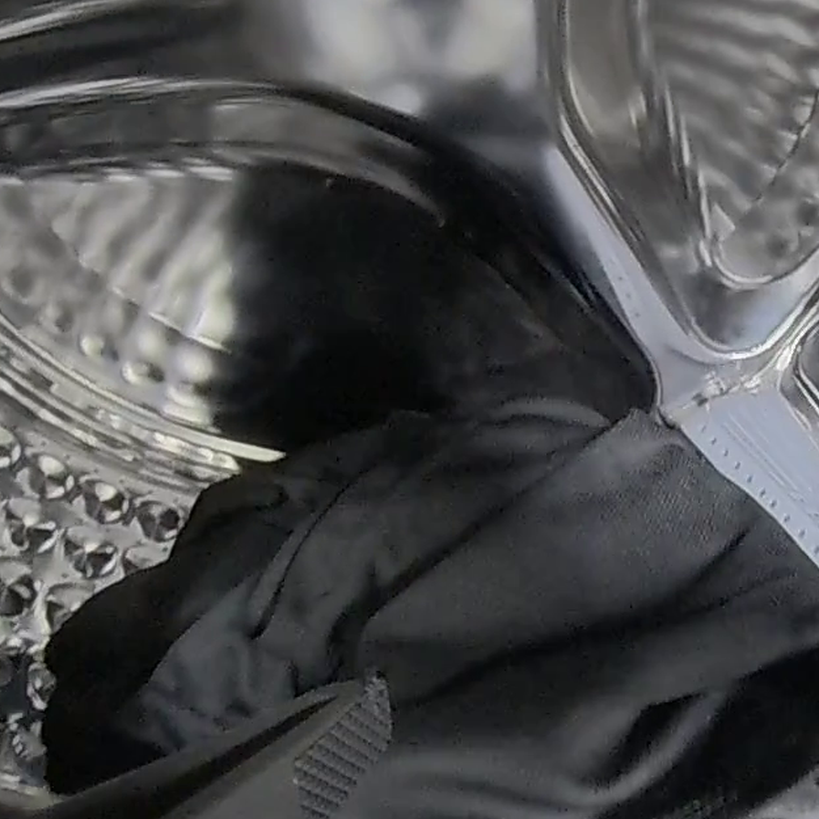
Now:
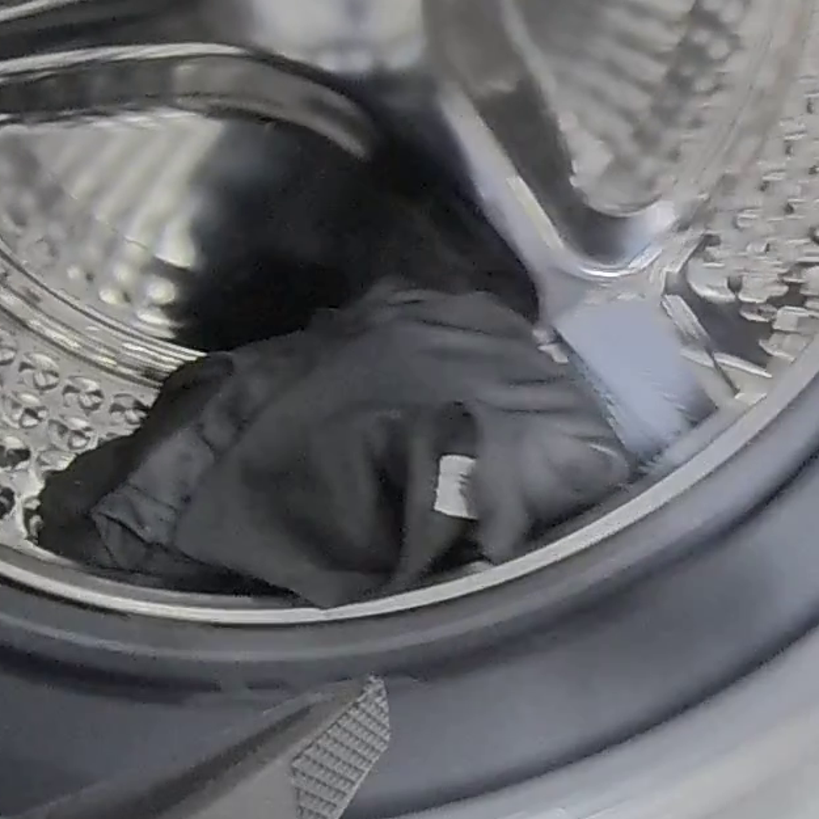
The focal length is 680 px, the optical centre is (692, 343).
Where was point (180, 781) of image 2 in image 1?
on the gripper
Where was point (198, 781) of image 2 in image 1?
on the gripper
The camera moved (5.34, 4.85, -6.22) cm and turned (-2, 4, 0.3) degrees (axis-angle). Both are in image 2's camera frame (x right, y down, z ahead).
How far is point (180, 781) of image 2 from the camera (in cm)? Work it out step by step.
Same point in image 1: it moves with the camera, so can't triangulate
Estimated depth ≈ 5.5 cm
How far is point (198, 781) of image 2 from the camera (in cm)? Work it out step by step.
Same point in image 1: it moves with the camera, so can't triangulate
Estimated depth ≈ 5.7 cm
